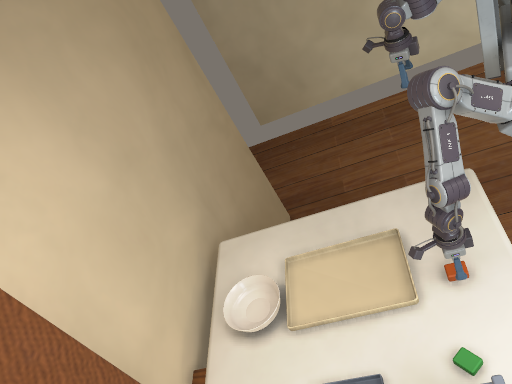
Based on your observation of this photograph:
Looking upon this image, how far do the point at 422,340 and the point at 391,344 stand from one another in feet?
0.237

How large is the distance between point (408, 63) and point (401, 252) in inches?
20.38

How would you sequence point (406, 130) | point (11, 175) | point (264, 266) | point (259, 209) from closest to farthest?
point (11, 175)
point (264, 266)
point (259, 209)
point (406, 130)

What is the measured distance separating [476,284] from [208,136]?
1272mm

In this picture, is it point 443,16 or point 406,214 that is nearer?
point 406,214

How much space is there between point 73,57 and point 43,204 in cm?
48.3

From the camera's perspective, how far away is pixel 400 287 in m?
1.162

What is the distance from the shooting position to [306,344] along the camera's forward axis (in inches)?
46.19

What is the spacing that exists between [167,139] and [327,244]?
2.266 ft

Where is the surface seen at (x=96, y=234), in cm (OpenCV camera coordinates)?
(-39.5, 10.5, 110.6)

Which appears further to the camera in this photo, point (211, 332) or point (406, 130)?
point (406, 130)

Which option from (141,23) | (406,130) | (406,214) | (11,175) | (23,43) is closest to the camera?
(11,175)

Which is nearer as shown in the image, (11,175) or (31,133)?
(11,175)

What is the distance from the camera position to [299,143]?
337.9 cm

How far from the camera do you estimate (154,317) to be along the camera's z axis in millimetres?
1222

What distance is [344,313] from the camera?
118.2 cm

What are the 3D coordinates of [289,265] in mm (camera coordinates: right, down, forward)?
(103, 226, 1374)

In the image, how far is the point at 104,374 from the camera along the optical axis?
2.350 ft

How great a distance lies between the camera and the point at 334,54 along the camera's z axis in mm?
3330

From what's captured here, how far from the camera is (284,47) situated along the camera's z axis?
129.85 inches

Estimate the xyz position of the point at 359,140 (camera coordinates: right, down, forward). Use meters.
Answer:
(0.720, -0.358, 3.101)

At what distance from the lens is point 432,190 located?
36.24 inches

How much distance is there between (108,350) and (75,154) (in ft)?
1.586
